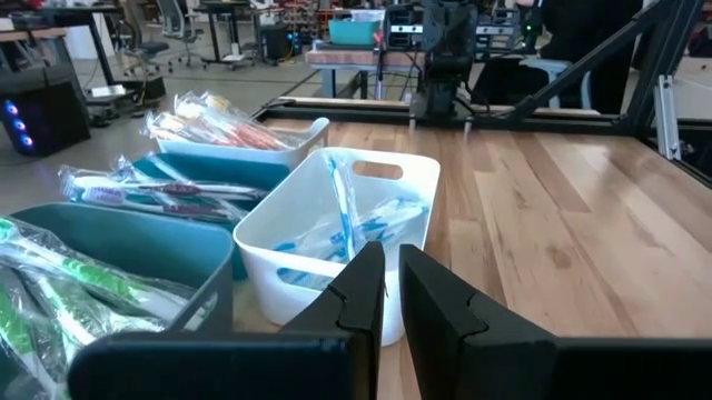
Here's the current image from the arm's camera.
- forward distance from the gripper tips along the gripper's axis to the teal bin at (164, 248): 0.17 metres
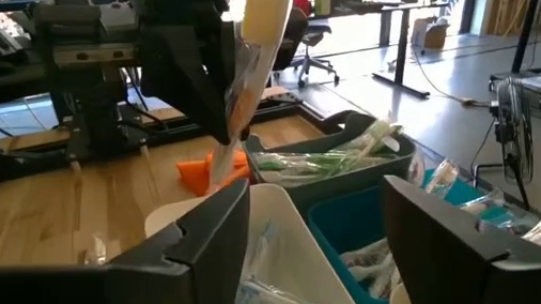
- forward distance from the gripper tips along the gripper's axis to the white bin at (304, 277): 0.15 metres
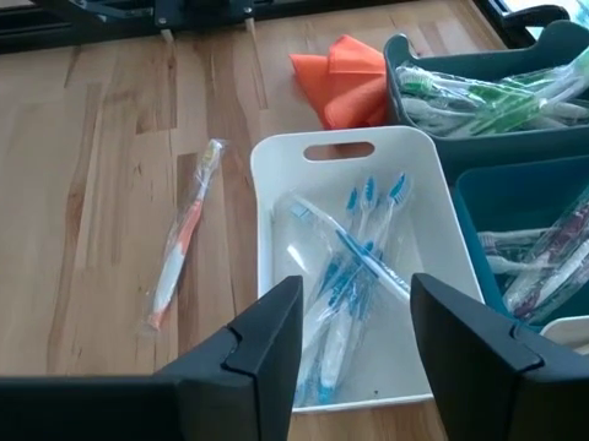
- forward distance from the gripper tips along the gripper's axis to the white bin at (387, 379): 0.12 metres
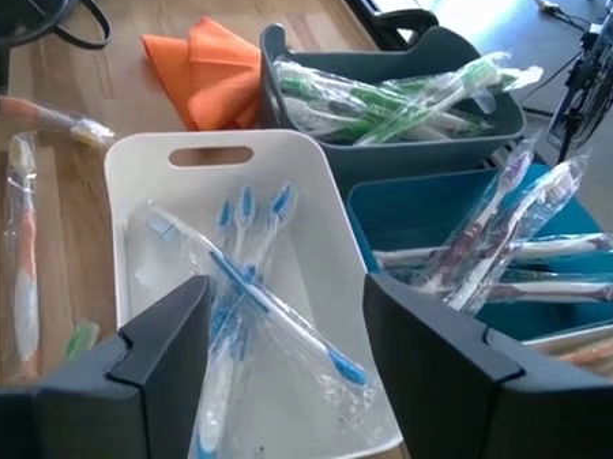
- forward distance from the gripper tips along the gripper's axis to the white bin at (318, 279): 0.16 metres
